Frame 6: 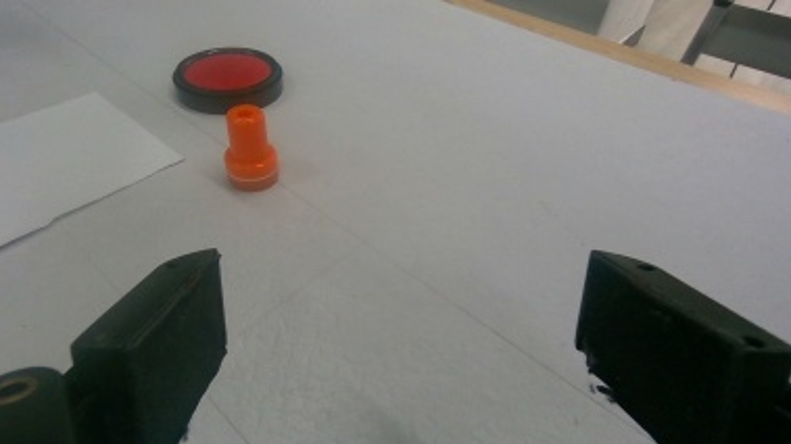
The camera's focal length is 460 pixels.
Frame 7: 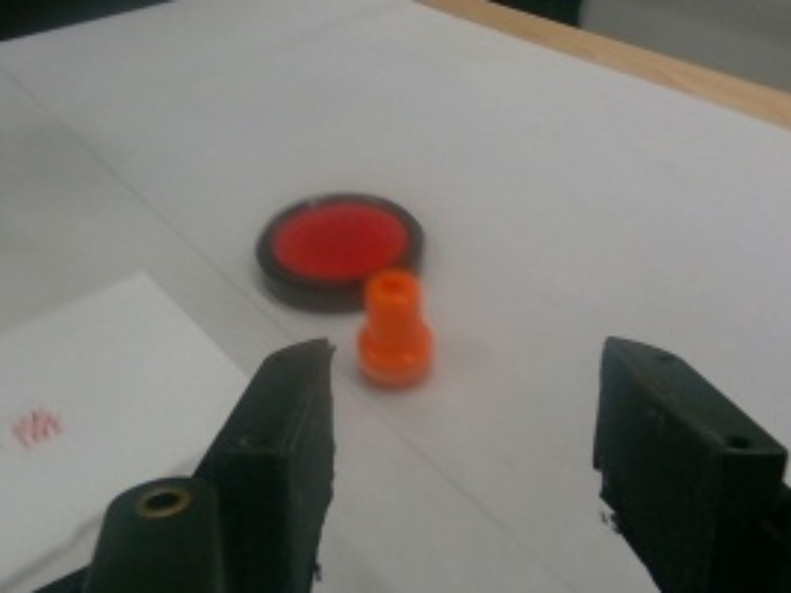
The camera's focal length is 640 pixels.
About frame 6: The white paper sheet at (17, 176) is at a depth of 22.8 cm.
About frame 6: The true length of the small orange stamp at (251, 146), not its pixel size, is 4.0 cm.
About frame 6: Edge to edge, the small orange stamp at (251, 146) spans 2.2 cm.
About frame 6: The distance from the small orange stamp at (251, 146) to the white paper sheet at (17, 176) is 12.4 cm.
